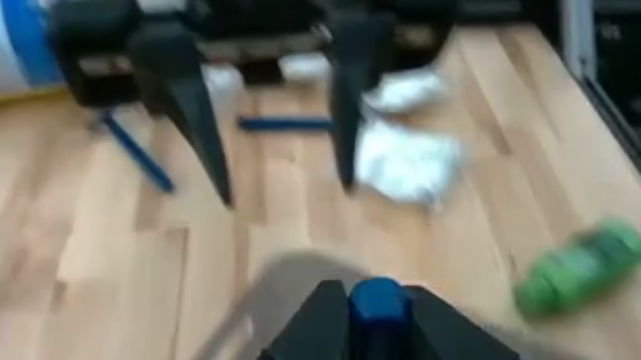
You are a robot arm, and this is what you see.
- depth of the surface at (x=144, y=188) (centimeters): 45.2
- depth to the surface at (x=448, y=284) (centimeters): 38.5
- lens-to-surface at (x=467, y=252) distance (centimeters): 40.7
- which nearer the surface at (x=244, y=96) vs the surface at (x=602, y=242): surface at (x=602, y=242)
- depth at the surface at (x=174, y=266) (centimeters): 39.6
- range the surface at (x=448, y=284) to the surface at (x=144, y=188) (centimeters): 24.3
- the surface at (x=22, y=87) camera range (centimeters): 50.7
